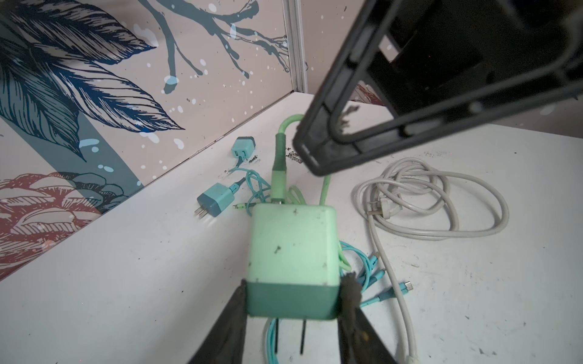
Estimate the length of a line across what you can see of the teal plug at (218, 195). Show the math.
Actual size ≈ 4.3 cm
Endpoints: (211, 186), (227, 206)
Size in pixels = √((227 - 211)² + (206 - 186)²) = 26 px
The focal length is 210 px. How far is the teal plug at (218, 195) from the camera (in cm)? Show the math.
Depth = focal length × actual size / size in pixels = 210 × 4.3 / 26 = 34.7 cm
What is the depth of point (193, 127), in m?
0.521
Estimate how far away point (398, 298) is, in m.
0.211
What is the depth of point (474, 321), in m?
0.200
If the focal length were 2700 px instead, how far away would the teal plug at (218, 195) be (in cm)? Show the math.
Depth = focal length × actual size / size in pixels = 2700 × 4.3 / 26 = 446.5 cm
